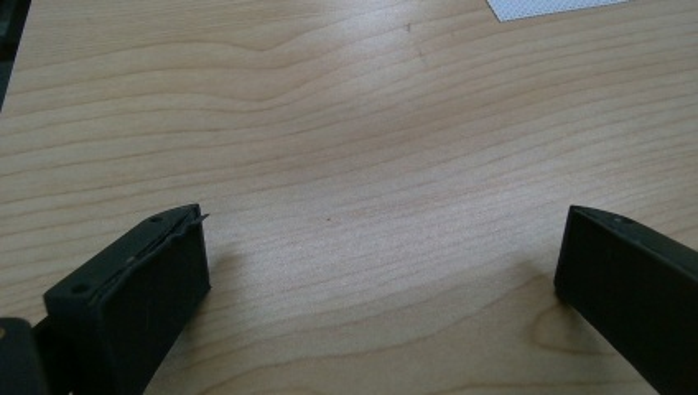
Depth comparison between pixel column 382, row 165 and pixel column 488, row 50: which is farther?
pixel column 488, row 50
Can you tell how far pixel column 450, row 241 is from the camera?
about 10.1 centimeters
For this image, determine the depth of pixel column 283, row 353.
about 8.8 centimeters
